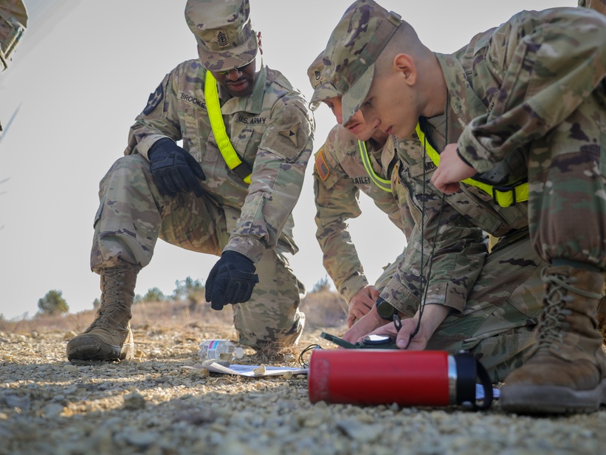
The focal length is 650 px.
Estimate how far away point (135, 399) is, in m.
2.152
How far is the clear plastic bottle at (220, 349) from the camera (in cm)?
434.8
